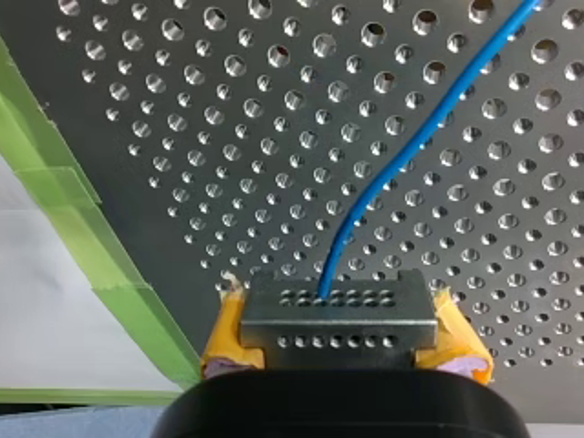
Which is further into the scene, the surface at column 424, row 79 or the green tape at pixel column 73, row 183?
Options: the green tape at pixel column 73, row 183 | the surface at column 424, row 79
the green tape at pixel column 73, row 183
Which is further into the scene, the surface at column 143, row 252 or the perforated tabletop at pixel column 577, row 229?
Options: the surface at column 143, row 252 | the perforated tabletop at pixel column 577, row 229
the surface at column 143, row 252
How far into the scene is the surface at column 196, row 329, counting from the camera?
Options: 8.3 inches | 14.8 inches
14.8 inches
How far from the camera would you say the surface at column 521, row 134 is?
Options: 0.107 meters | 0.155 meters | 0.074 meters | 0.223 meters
0.223 meters
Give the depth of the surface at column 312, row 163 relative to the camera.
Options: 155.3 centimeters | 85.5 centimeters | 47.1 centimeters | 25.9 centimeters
25.9 centimeters
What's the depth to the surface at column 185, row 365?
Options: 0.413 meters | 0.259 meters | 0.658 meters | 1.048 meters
0.413 meters
